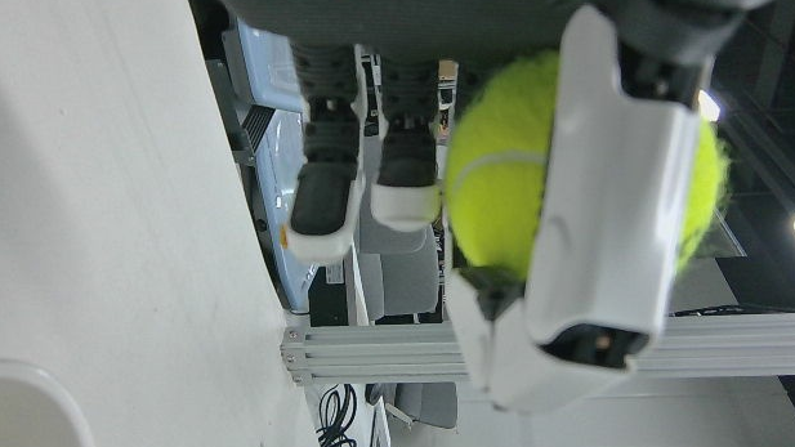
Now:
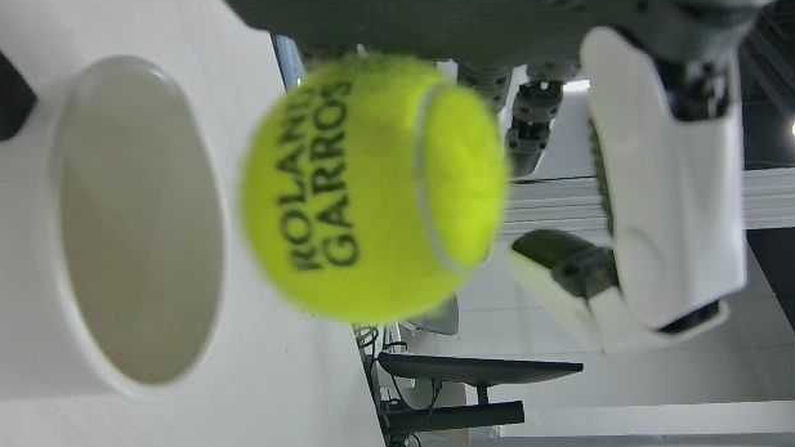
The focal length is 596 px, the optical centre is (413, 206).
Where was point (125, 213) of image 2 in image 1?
out of view
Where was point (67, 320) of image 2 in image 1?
out of view
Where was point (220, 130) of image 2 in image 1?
[170, 286]
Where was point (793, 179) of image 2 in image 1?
[783, 326]
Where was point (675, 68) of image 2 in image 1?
on the gripper
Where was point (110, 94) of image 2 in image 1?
out of view
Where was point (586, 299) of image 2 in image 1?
on the gripper
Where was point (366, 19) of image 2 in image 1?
on the gripper
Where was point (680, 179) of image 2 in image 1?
moved
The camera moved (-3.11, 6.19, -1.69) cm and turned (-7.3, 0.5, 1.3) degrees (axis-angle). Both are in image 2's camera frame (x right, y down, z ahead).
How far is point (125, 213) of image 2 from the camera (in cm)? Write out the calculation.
In image 1: out of view, so can't triangulate
Estimated depth ≈ 21.3 cm
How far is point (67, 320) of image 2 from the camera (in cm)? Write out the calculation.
In image 1: out of view, so can't triangulate
Estimated depth ≈ 13.3 cm
